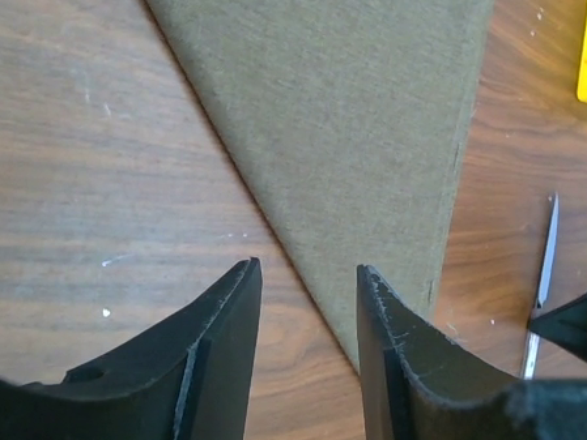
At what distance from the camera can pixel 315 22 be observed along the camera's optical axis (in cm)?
30.8

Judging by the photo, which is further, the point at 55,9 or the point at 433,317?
the point at 433,317

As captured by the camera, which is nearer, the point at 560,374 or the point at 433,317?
the point at 433,317

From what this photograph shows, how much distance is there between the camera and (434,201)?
398 mm

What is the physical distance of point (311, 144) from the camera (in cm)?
32.2

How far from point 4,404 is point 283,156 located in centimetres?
27.7

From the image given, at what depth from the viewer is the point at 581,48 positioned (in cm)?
48.8

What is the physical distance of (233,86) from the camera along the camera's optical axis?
28.5 cm

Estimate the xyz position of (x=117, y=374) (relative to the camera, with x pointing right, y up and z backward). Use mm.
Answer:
(-24, -21, -73)

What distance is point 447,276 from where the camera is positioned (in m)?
0.425

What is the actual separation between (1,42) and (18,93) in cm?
2.2

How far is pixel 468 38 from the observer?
1.274 ft

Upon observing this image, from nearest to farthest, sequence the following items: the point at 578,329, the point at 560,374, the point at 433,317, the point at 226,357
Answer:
the point at 226,357
the point at 433,317
the point at 578,329
the point at 560,374

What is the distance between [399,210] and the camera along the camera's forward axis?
37.7 cm

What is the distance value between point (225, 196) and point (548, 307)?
408 mm

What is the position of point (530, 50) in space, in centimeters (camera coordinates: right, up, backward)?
(21.7, 15.6, -44.0)

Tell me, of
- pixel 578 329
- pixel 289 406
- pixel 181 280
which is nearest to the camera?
pixel 181 280

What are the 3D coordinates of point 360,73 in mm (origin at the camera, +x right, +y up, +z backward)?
(45, 98, -334)

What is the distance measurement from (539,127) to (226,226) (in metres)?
0.335

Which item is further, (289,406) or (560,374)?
(560,374)

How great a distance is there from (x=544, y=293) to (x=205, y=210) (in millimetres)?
394

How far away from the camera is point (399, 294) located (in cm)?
39.3

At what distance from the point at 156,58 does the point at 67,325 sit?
14.1 cm
